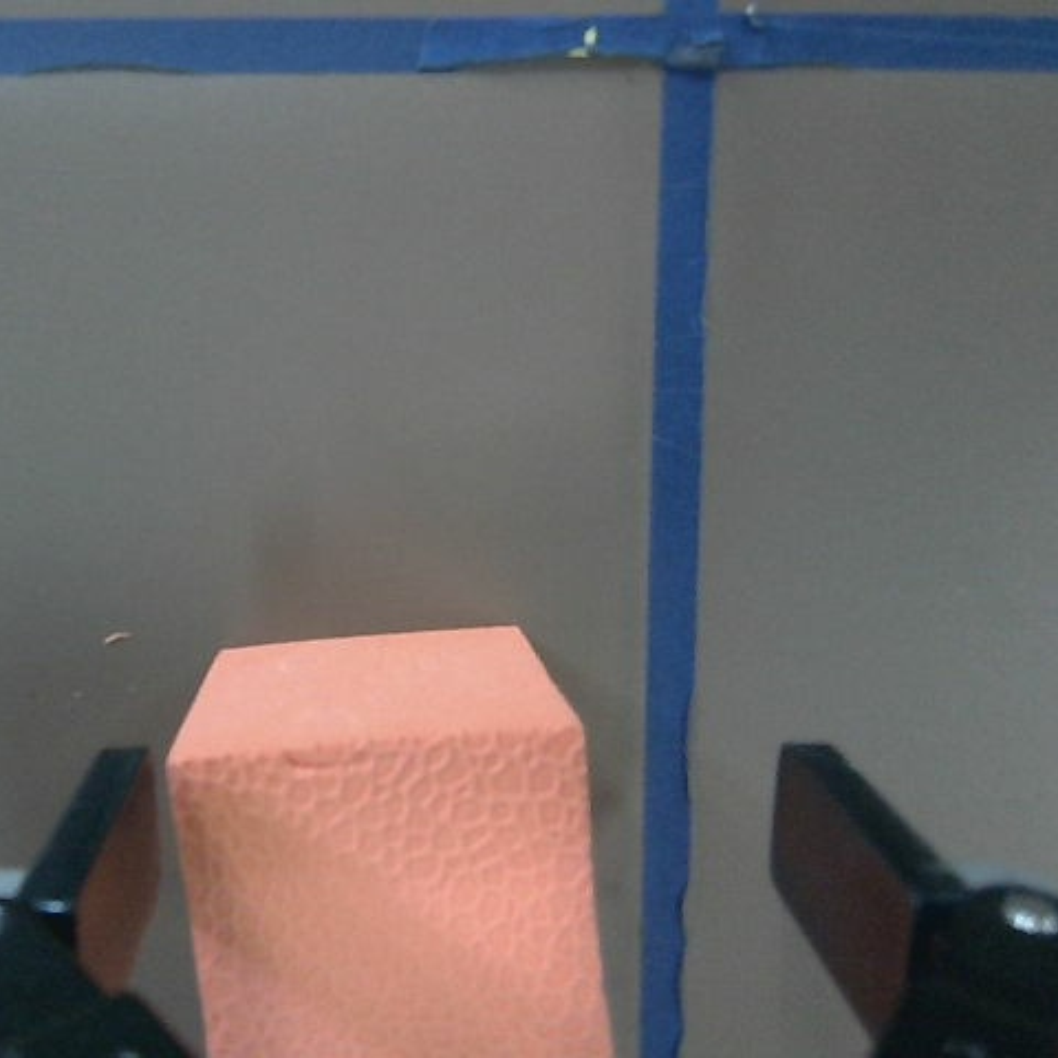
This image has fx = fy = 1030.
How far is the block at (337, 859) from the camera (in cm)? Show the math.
Real size: about 5.9 cm
Opposite edges: (183, 873), (589, 837)
Apparent size = sqrt((589 - 183)^2 + (873 - 837)^2) = 408 px
Distance from the camera = focal length * real size / apparent size = 1030 * 5.9 / 408 = 14.9 cm
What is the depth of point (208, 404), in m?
0.201
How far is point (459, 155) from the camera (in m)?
0.195
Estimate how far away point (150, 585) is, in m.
0.206
